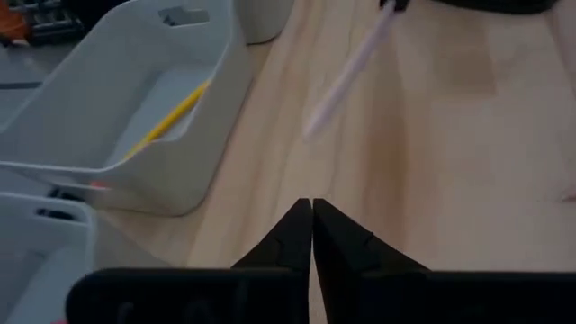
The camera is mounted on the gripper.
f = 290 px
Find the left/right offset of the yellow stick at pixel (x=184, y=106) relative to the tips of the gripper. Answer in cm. 11.5 left
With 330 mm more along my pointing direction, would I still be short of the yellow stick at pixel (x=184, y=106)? nope
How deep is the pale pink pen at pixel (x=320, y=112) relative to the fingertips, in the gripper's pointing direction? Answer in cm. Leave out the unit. 15.9
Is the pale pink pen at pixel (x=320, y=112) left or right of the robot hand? right
